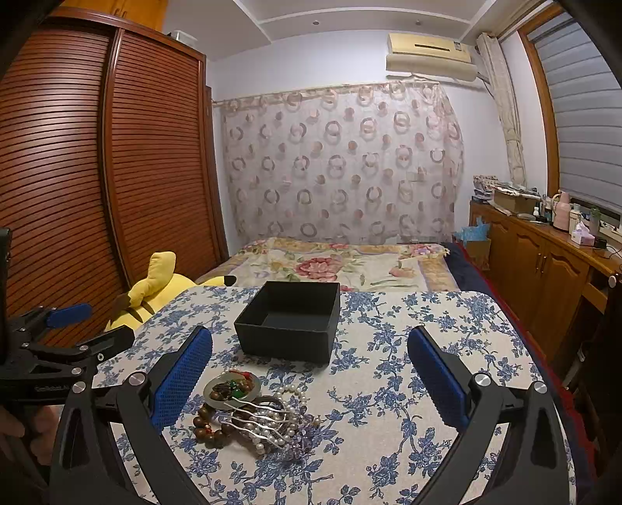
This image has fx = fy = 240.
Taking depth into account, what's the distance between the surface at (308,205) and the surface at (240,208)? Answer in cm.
The segment joining the surface at (308,205) and the surface at (240,208) has a length of 70.6cm.

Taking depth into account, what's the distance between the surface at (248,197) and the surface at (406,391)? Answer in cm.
The segment joining the surface at (248,197) and the surface at (406,391) has a length of 233.2cm.

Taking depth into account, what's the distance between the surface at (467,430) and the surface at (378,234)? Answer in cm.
The segment joining the surface at (467,430) and the surface at (378,234) has a length of 224.4cm.

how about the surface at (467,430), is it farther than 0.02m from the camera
Yes.

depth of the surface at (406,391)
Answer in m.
Looking through the camera, the surface at (406,391) is about 0.234m away.

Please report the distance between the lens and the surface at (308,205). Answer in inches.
From the viewpoint of this photo, the surface at (308,205) is 87.3in away.

